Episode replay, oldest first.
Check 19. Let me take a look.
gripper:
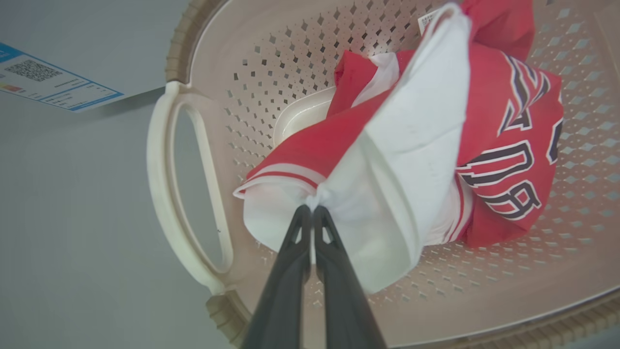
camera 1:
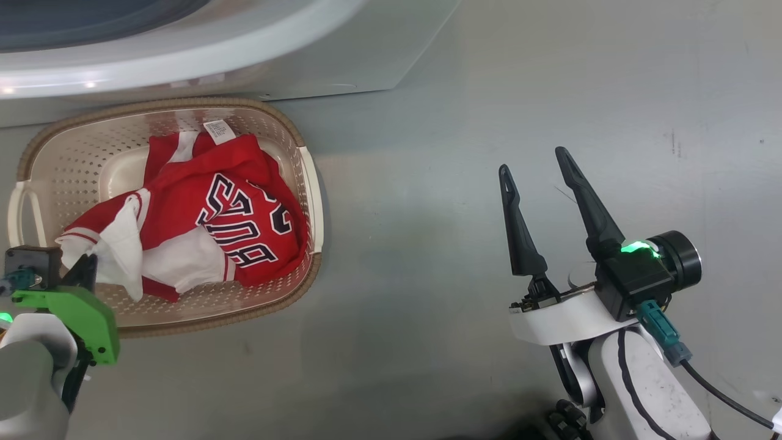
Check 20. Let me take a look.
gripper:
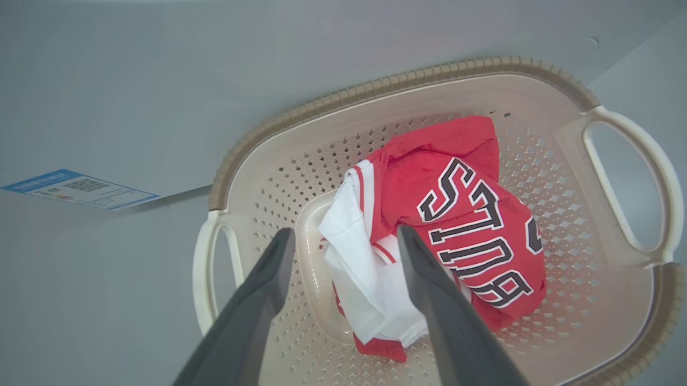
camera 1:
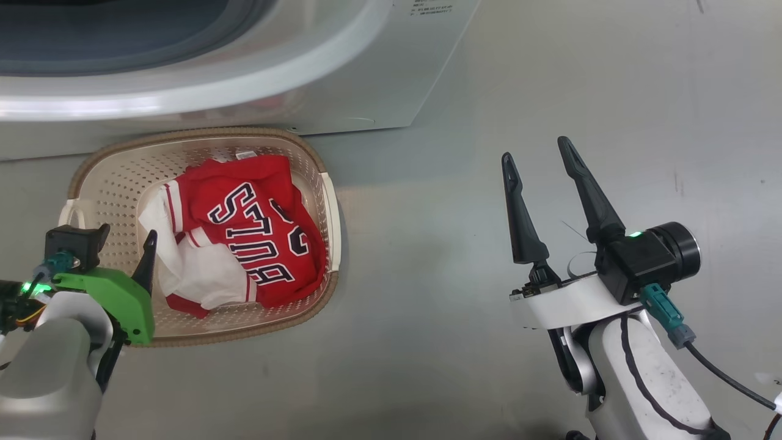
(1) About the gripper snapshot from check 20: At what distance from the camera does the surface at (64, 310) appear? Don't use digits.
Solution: Twenty-three centimetres.
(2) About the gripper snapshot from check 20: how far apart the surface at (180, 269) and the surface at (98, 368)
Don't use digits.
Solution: Eleven centimetres.
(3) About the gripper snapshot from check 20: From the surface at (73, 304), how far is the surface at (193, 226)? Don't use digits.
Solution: Thirteen centimetres.
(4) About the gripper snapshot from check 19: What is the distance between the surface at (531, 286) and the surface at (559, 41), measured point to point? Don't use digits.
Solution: Fifteen centimetres.
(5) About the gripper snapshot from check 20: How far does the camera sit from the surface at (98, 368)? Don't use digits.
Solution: Twenty-three centimetres.
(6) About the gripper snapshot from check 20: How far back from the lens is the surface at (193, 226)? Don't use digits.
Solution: Twenty-six centimetres.
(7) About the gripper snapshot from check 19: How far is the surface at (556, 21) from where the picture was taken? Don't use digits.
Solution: Fourteen centimetres.
